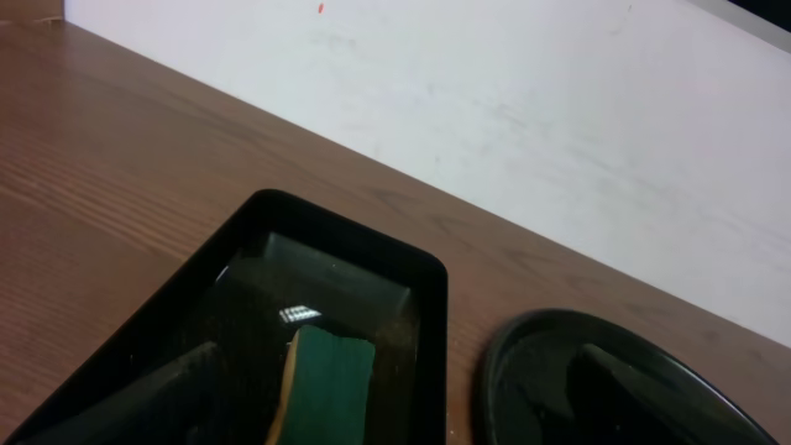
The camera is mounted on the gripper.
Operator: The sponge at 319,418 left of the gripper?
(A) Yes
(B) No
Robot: (A)
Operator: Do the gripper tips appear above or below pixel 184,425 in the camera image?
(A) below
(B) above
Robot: (B)
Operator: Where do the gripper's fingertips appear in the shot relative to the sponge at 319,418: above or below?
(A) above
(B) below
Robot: (A)
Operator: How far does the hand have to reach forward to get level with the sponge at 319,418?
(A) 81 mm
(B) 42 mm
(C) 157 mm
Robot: (A)
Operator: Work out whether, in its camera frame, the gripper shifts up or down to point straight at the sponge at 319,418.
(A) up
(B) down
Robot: (B)
